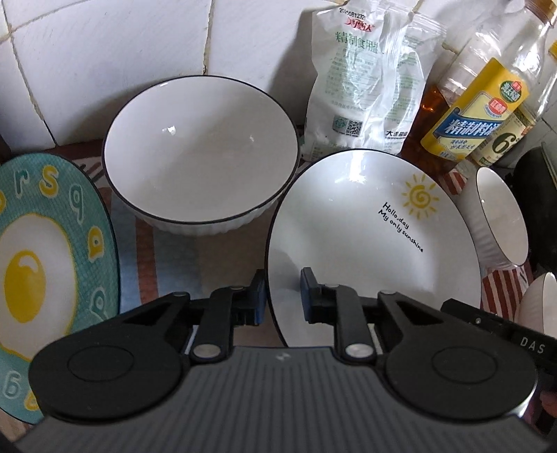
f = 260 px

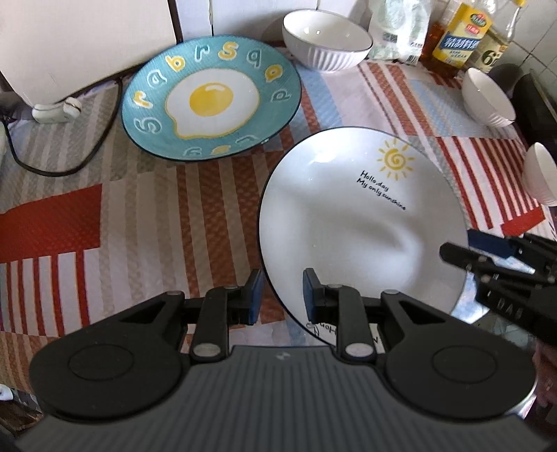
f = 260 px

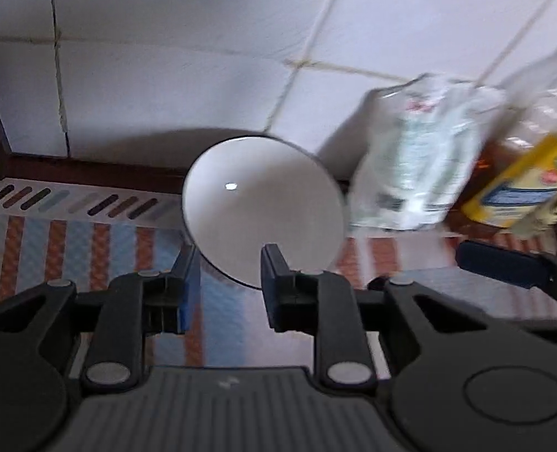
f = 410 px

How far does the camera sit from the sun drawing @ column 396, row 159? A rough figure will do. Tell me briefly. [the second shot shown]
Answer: I'd say 0.22 m.
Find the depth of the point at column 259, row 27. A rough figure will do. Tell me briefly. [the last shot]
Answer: 0.21 m.
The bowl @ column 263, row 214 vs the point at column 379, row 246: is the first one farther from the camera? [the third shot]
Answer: No.
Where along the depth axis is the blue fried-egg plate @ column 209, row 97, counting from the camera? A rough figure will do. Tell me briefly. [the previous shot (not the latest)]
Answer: That's 0.27 m.
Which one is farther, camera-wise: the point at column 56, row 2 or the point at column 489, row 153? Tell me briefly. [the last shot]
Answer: It would be the point at column 489, row 153.
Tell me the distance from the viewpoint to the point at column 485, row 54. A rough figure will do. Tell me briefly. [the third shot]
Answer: About 0.25 m.
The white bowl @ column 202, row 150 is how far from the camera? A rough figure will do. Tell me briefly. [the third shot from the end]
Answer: I'd say 0.18 m.
